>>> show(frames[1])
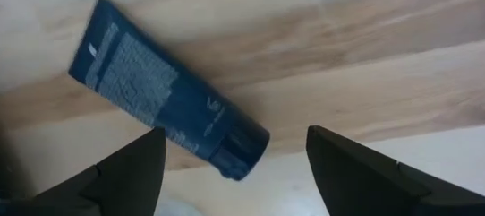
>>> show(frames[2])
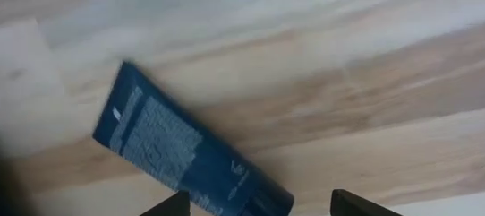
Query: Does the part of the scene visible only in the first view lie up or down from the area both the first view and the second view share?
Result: Down
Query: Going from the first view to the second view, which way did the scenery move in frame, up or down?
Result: Down
